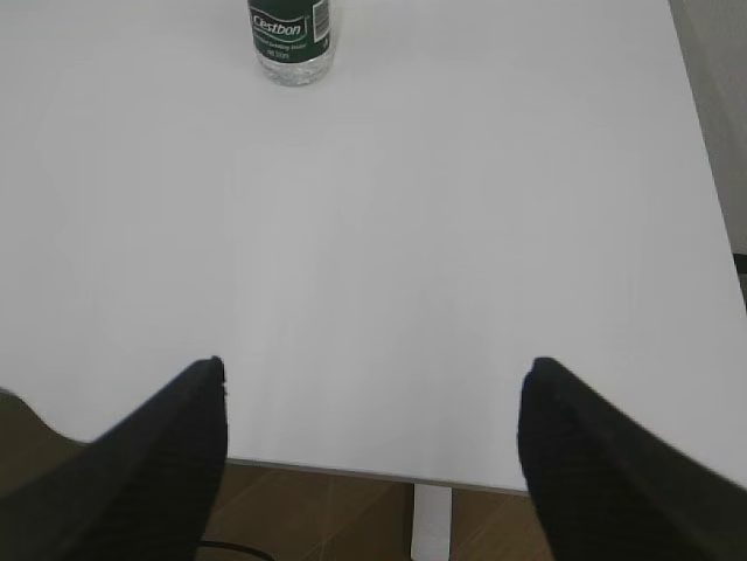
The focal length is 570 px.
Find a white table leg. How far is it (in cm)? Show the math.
Position in the image: (432, 525)
Opposite edges: (413, 522), (449, 524)
Size in the image = √((449 - 413)² + (524 - 522)²) = 36 px
Real size ≈ 5.7 cm
Distance from the camera = focal length × real size / size in the image = 570 × 5.7 / 36 = 90.2 cm
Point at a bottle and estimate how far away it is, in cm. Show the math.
Position in the image: (292, 29)
Opposite edges: (255, 42), (330, 42)
Size in the image = 330 - 255 = 75 px
Real size ≈ 5.5 cm
Distance from the camera = focal length × real size / size in the image = 570 × 5.5 / 75 = 41.8 cm
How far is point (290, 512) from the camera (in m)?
0.93
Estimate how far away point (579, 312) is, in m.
0.36
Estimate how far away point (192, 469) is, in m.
0.10
